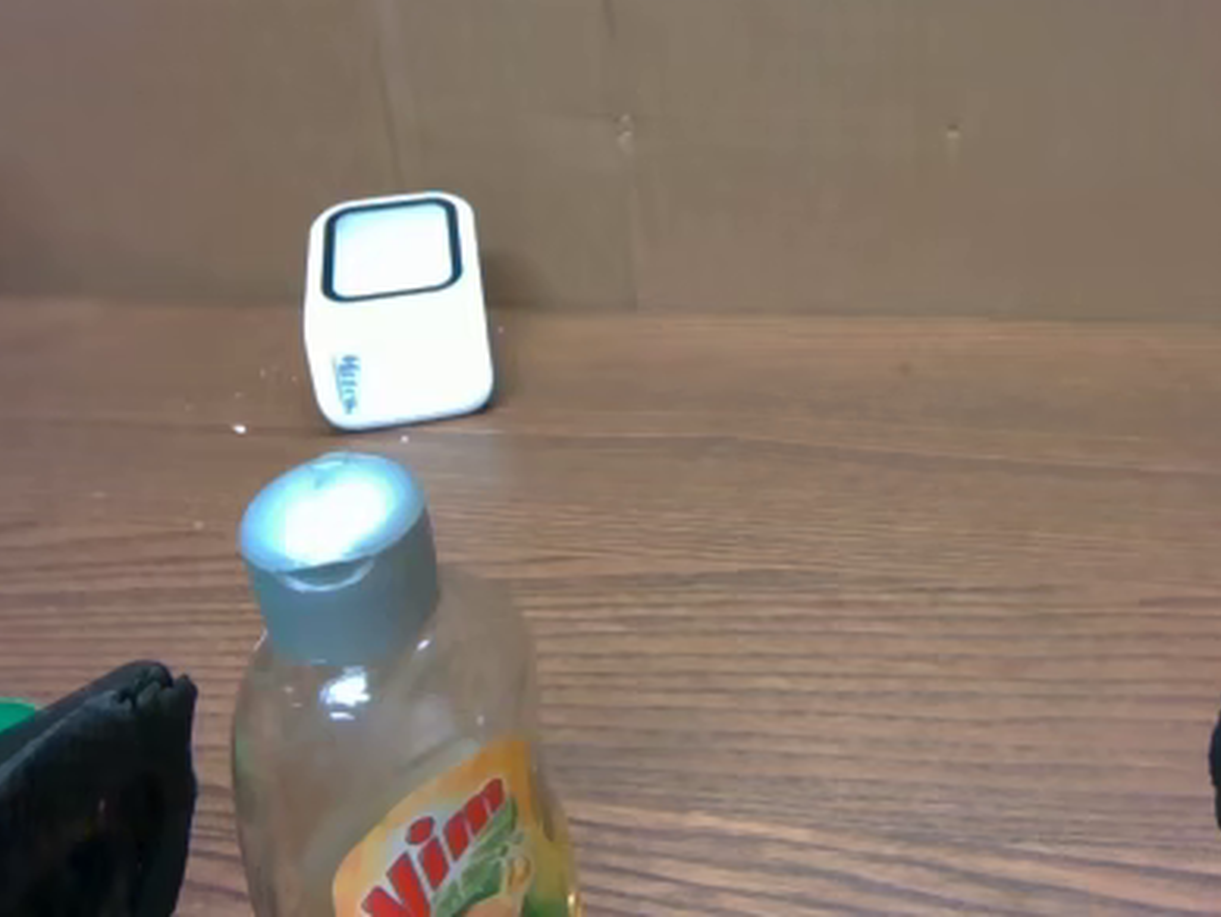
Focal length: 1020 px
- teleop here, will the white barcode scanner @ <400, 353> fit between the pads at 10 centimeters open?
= Yes
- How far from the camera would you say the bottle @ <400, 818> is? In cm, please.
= 17.8
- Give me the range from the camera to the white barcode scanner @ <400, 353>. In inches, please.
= 20.1
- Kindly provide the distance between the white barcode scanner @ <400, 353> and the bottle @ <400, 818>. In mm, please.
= 359
